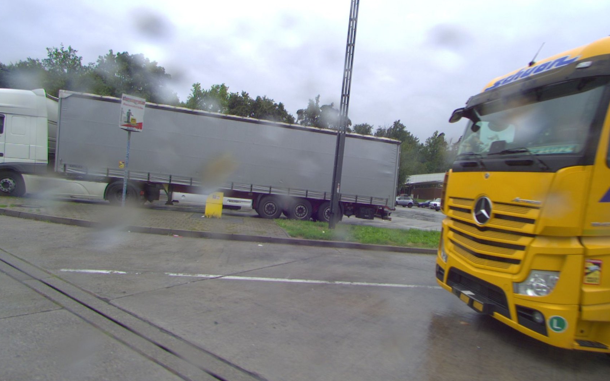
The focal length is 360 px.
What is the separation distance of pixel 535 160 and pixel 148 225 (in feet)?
28.0

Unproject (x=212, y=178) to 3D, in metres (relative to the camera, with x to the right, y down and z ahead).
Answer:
(-3.68, -0.45, 14.33)

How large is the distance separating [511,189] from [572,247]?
2.99 ft

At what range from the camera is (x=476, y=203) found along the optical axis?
4.74 meters

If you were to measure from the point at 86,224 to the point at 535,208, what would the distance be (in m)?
9.51

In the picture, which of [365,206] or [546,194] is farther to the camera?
[365,206]

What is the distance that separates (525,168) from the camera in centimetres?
405

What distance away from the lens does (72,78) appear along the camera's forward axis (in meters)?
31.7

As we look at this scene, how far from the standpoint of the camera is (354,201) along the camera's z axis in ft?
51.0

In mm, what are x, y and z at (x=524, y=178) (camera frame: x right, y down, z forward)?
(2500, -123, 4038)

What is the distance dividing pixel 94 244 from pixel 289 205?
9.05 metres

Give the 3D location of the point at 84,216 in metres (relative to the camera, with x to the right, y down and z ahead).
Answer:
(-6.03, 0.69, 9.84)

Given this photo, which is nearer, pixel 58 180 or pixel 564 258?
pixel 564 258

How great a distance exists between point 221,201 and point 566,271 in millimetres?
9601

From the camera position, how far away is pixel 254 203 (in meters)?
15.9

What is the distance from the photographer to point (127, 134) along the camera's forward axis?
13692 mm

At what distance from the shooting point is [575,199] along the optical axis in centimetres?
350

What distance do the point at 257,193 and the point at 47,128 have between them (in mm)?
7907

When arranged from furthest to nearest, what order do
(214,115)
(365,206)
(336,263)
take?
(214,115) > (365,206) > (336,263)

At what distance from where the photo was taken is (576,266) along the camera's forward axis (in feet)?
11.4

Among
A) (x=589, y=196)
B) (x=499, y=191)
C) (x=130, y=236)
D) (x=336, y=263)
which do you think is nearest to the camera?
(x=589, y=196)

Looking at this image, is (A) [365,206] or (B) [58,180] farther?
(A) [365,206]

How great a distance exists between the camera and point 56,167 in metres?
13.2
